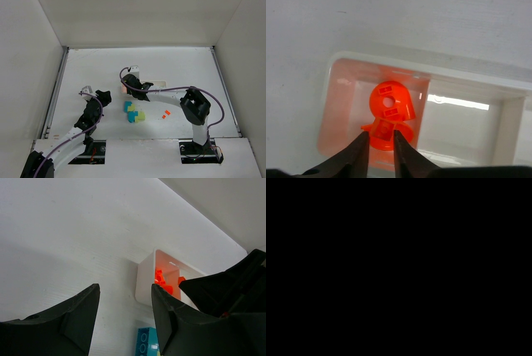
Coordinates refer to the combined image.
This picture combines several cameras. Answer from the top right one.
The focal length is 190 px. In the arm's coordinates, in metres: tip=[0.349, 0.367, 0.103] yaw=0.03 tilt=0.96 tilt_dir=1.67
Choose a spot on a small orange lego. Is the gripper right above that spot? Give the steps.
Small orange lego: at (383, 129)
Going straight down, the gripper lands at: (386, 133)
Error right in the image ≈ -0.004 m
Error up in the image ≈ 0.003 m
Image right, in the arm's axes = (cos(yaw), sin(yaw)) = (cos(0.03), sin(0.03)) = (1.000, 0.030)
Image up, in the arm's axes = (-sin(yaw), cos(yaw)) = (-0.030, 1.000)
Move = error right × image right + error up × image up = -0.004 × (1.000, 0.030) + 0.003 × (-0.030, 1.000) = (-0.004, 0.003) m
Goal = tip + move = (0.349, 0.367) + (-0.004, 0.003) = (0.345, 0.370) m
Distance to move = √((-0.004)² + 0.003²) = 0.005 m
Lined up (within 0.02 m)? 0.005 < 0.02, so yes
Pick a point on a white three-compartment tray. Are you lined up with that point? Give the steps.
White three-compartment tray: at (473, 80)
Going straight down, the gripper lands at: (386, 133)
Error right in the image ≈ 0.074 m
Error up in the image ≈ 0.043 m
Image right, in the arm's axes = (cos(yaw), sin(yaw)) = (cos(0.03), sin(0.03)) = (1.000, 0.030)
Image up, in the arm's axes = (-sin(yaw), cos(yaw)) = (-0.030, 1.000)
Move = error right × image right + error up × image up = 0.074 × (1.000, 0.030) + 0.043 × (-0.030, 1.000) = (0.073, 0.045) m
Goal = tip + move = (0.349, 0.367) + (0.073, 0.045) = (0.422, 0.412) m
Distance to move = √(0.073² + 0.045²) = 0.086 m
Lined up (within 0.02 m)? 0.086 ≥ 0.02, so no
